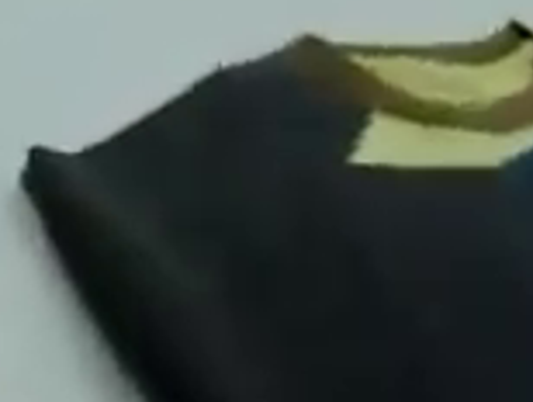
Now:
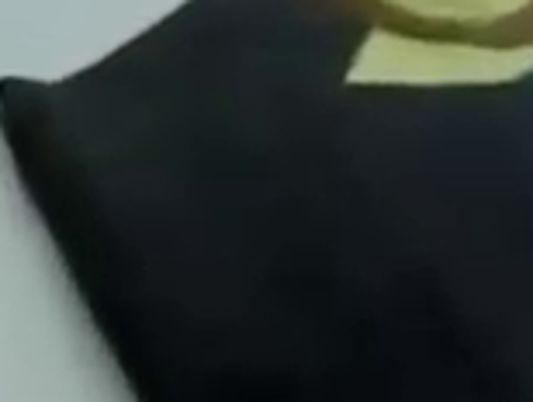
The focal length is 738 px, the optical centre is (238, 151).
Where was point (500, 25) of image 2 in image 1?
[496, 110]
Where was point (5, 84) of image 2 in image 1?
[34, 153]
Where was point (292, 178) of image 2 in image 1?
[299, 252]
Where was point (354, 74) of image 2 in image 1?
[357, 155]
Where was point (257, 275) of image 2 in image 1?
[266, 341]
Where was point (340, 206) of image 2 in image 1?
[343, 279]
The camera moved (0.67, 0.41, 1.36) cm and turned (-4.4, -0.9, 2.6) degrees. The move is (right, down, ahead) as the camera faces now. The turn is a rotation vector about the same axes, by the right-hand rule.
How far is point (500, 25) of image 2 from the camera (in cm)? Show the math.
Match in image 1: (496, 110)
Lens distortion: too large to triangulate
Depth ≈ 25.5 cm
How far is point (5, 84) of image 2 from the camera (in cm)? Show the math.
Match in image 1: (34, 153)
Lens distortion: too large to triangulate
Depth ≈ 19.4 cm
